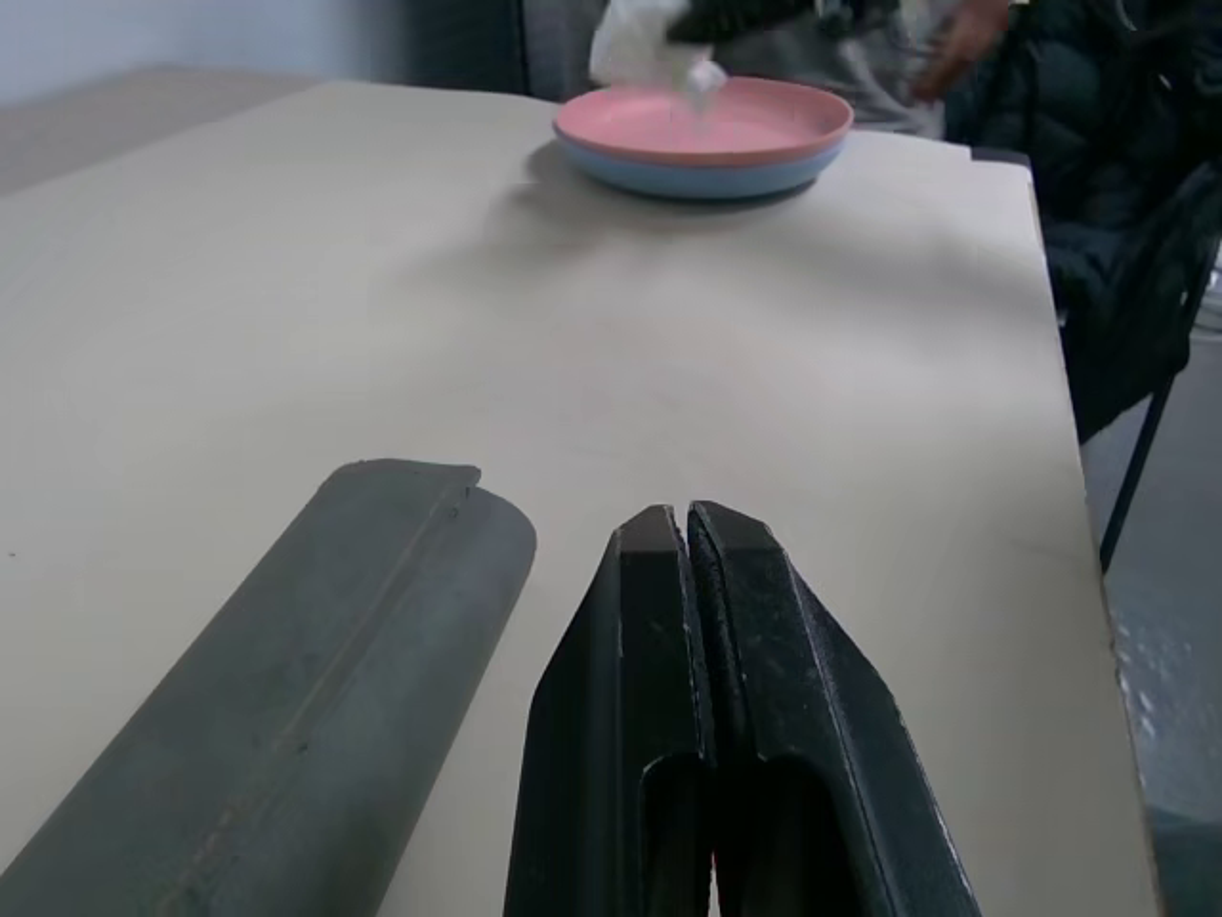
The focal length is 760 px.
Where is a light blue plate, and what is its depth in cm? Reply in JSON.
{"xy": [757, 180], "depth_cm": 42.6}
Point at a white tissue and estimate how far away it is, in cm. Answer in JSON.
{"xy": [631, 52], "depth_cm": 38.5}
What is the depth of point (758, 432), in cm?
26.6
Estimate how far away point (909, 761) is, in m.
0.061
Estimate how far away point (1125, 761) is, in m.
0.173
